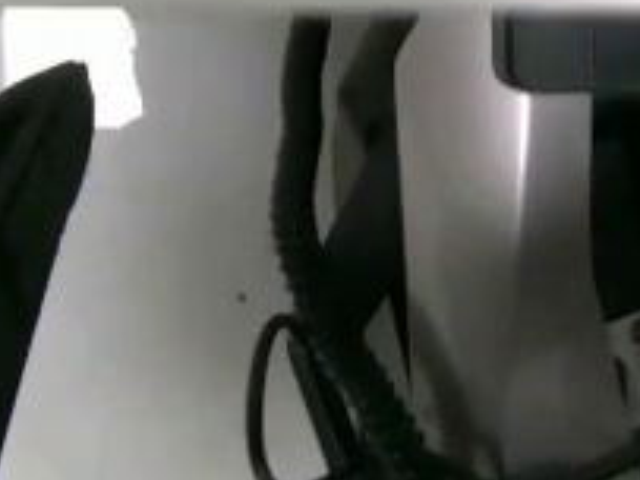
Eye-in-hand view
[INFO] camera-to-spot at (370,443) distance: 468mm
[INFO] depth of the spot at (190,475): 698mm
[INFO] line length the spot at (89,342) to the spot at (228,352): 87mm
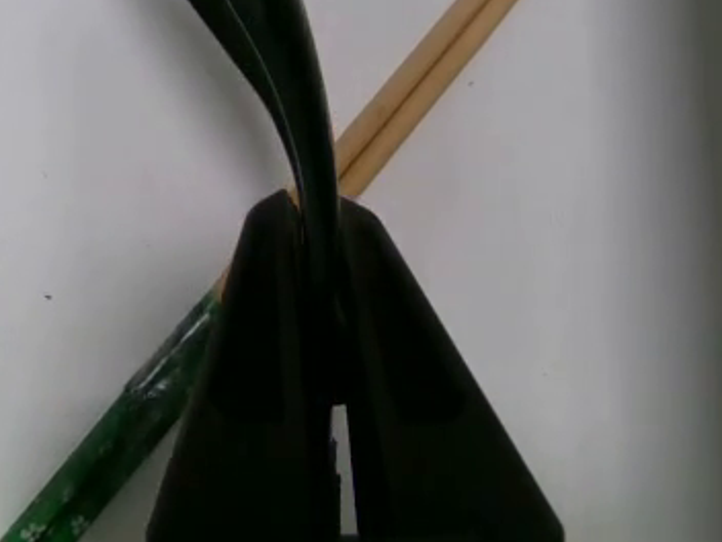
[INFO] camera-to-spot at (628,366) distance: 182mm
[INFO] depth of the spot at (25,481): 143mm
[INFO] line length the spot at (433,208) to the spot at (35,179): 95mm
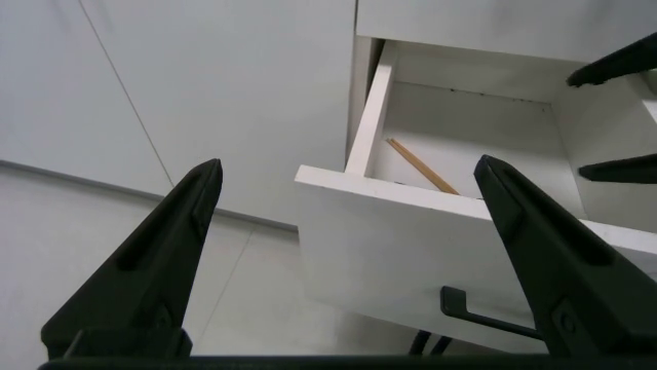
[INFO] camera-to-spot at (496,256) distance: 251mm
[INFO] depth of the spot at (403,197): 239mm
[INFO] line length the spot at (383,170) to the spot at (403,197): 271mm
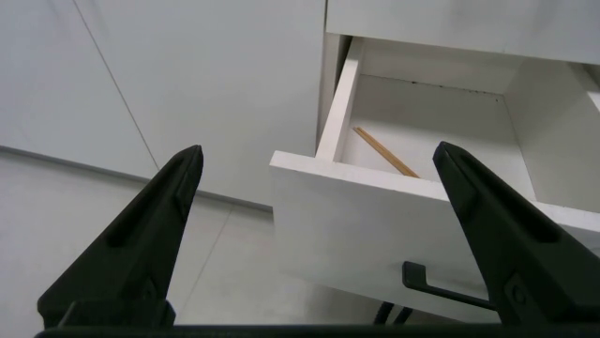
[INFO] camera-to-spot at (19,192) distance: 915mm
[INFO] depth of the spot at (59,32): 519mm
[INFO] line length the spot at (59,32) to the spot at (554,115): 795mm
